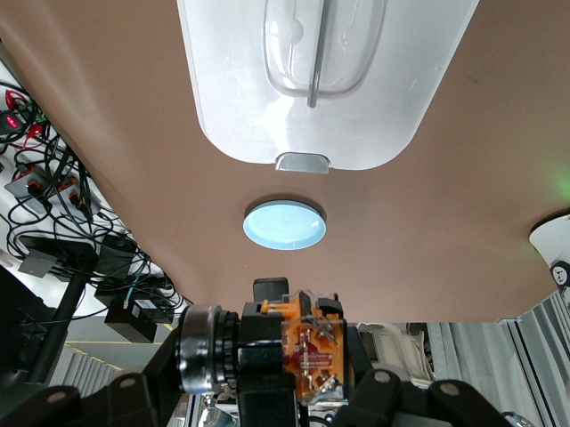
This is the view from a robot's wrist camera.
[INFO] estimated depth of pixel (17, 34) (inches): 17.9
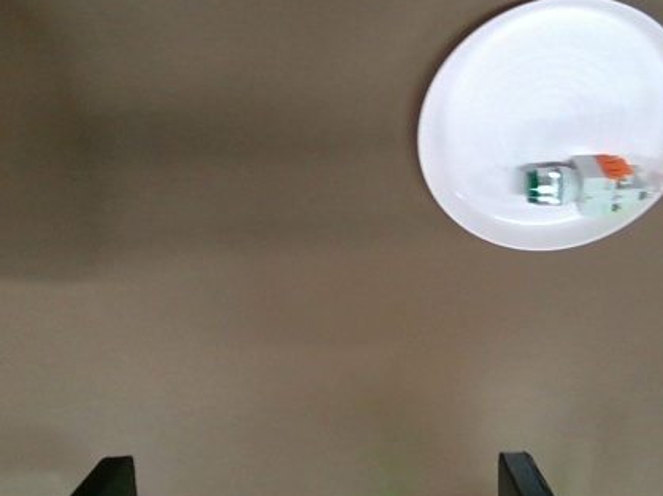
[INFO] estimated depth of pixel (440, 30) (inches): 15.7
